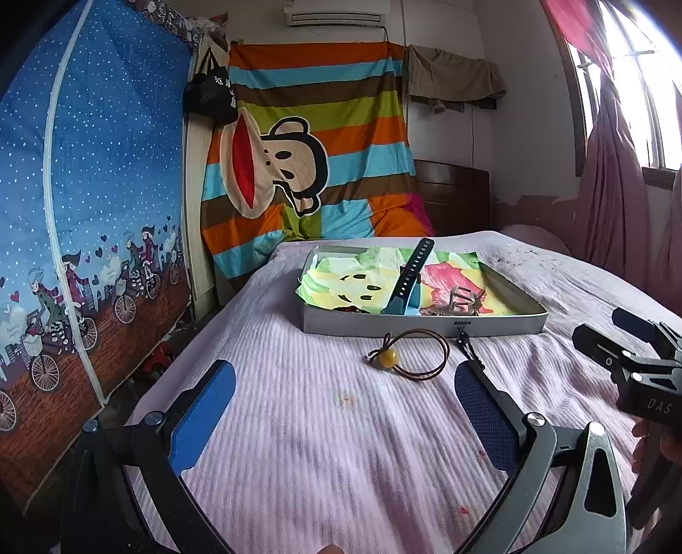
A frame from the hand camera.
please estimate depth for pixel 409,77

It's roughly 1.35 meters from the lens.

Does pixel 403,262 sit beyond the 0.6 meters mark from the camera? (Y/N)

N

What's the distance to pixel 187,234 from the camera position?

Pixel 187,234 sits about 1.13 meters away.

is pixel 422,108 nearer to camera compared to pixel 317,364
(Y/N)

N

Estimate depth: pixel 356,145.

The depth is 1.46 meters.

